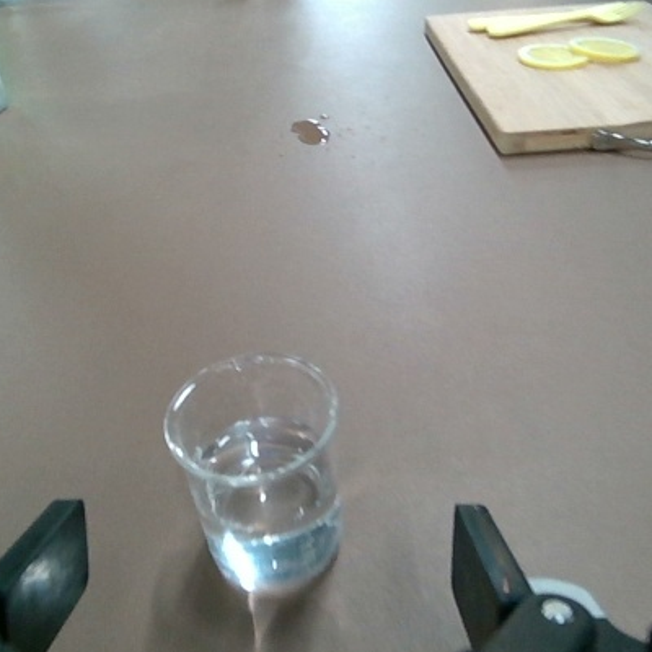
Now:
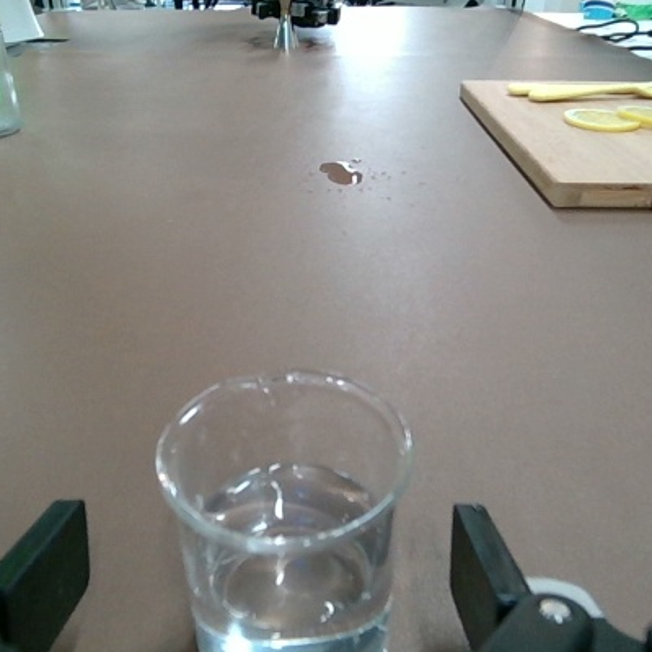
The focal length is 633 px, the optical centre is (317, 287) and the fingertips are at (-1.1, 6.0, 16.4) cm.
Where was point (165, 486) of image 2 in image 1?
[172, 444]
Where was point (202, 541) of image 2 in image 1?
[202, 480]
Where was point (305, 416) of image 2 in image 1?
[268, 384]
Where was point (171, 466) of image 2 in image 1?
[175, 428]
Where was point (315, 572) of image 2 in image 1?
[288, 490]
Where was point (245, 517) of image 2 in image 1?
[233, 457]
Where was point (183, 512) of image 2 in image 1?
[185, 464]
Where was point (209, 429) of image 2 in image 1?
[200, 400]
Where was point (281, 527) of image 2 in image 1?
[258, 462]
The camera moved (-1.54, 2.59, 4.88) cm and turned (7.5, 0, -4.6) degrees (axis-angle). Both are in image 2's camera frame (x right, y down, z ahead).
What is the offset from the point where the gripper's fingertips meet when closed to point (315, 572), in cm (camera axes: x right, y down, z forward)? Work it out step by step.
Same point in image 1: (288, 490)
Lens distortion: small
Corrected for the turn = (288, 490) rotated by (-7.5, 0, 4.6) degrees = (266, 583)
Disparity in x = 266 - 315 = -49 px
Pixels from centre = 266 - 317 = -51 px
Depth = (focal length * move right - pixels from centre * move ahead) / disparity = (633 * (-1.54) - (-51) * 4.88) / (-49) = (-974.82 - (-248.88)) / (-49) = -725.94 / (-49) = 14.8 cm
Right of the camera = (x - centre x) * depth / focal length = (315 - 317) * 14.8 / 633 = 0.0 cm
Down from the camera = (y - centre y) * depth / focal length = (572 - 287) * 14.8 / 633 = 6.7 cm
From the fingertips = (right, down, depth) - fingertips = (0.0, 6.7, 14.8) - (-1.1, 6.0, 16.4) = (1.1, 0.7, -1.6) cm
Is that point where the fingertips would close? yes
